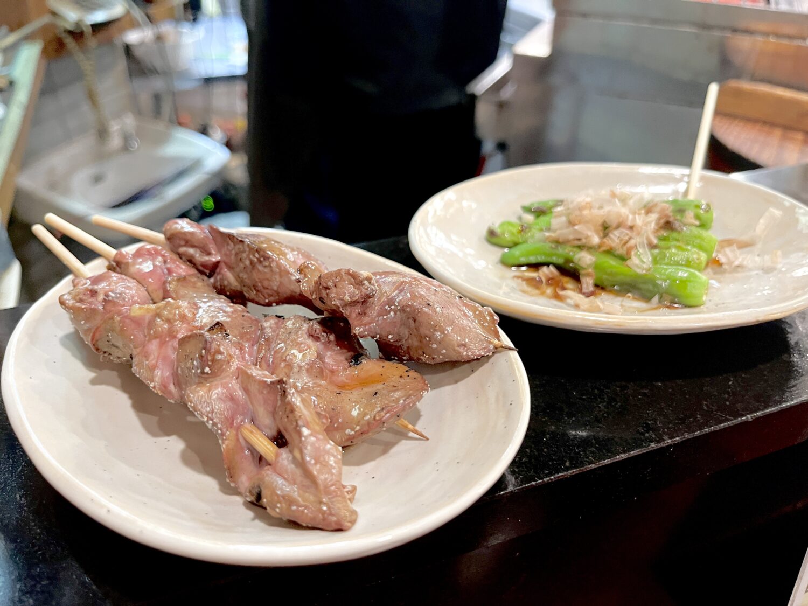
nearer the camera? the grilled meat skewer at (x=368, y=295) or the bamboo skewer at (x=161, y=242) The grilled meat skewer is closer to the camera.
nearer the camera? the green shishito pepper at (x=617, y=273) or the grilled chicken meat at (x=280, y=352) The grilled chicken meat is closer to the camera.
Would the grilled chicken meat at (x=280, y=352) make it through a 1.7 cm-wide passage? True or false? false
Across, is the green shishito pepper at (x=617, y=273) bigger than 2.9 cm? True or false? false
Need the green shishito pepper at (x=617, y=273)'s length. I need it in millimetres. I make the green shishito pepper at (x=617, y=273) about 80 mm.
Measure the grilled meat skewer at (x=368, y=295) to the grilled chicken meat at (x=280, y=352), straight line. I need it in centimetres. 3.2 cm
